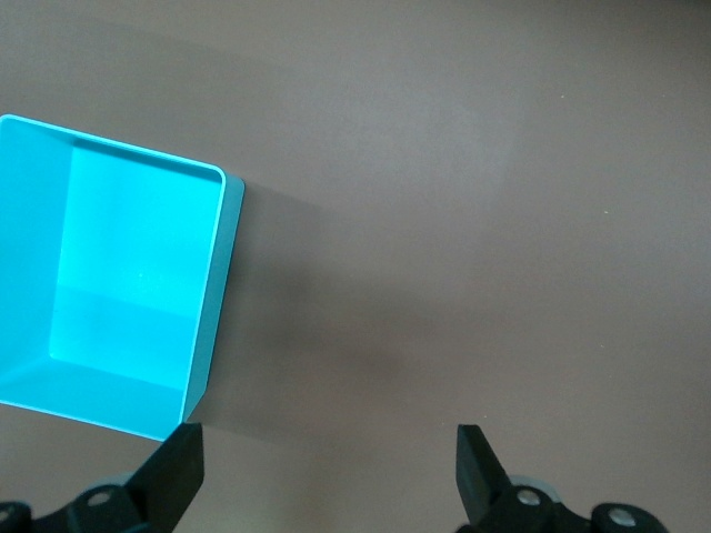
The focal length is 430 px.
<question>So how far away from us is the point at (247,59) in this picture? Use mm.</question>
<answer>517 mm.</answer>
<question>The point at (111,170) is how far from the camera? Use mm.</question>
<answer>542 mm.</answer>
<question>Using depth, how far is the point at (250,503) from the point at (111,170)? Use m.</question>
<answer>0.498 m.</answer>
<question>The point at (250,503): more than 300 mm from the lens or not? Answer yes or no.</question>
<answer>Yes.</answer>
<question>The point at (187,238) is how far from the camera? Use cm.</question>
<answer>55.6 cm.</answer>
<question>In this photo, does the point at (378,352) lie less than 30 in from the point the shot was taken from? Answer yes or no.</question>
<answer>Yes.</answer>
